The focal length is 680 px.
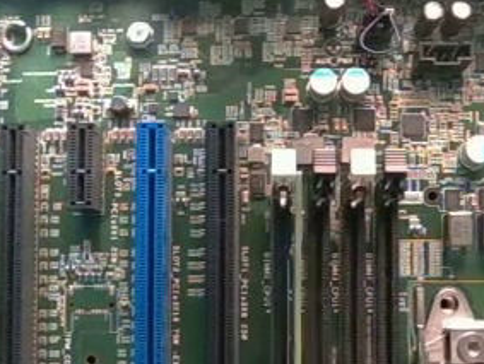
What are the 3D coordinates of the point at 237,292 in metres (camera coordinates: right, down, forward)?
(-0.001, 0.033, 0.199)

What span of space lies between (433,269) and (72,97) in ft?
0.403

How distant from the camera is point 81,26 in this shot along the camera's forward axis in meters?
0.220

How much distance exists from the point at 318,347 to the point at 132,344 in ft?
0.185

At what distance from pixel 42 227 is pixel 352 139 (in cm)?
9.9

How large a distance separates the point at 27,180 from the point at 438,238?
0.125 meters

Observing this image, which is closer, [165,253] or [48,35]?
[165,253]

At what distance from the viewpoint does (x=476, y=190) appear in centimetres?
20.4

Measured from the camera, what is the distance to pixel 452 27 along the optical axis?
8.06 inches

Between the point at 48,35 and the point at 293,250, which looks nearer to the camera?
the point at 293,250

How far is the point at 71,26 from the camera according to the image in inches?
8.65

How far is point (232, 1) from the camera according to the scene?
0.218 m

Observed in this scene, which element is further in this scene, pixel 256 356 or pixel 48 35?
pixel 48 35

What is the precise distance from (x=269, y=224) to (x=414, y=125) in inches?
2.12

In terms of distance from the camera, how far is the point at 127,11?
220 millimetres

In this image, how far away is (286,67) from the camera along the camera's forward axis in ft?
0.701

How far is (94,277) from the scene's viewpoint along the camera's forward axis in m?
0.206

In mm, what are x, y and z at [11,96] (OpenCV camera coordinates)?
(-72, -26, 217)

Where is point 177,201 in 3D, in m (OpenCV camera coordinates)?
(-0.020, 0.006, 0.209)

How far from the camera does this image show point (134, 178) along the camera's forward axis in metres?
0.210
